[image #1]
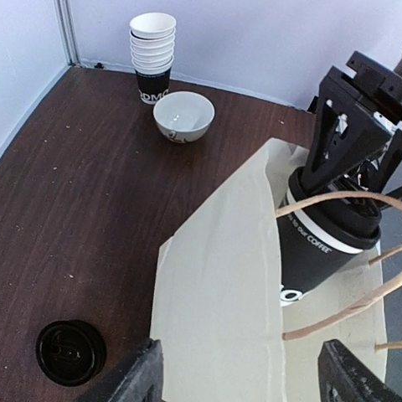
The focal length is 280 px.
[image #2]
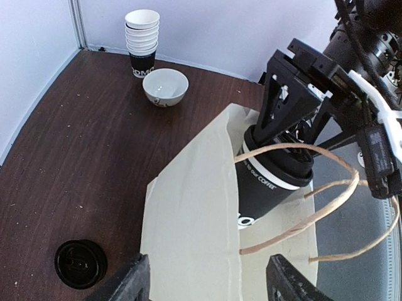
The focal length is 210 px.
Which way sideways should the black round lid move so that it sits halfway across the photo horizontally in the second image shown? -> right
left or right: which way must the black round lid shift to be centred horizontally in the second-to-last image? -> right
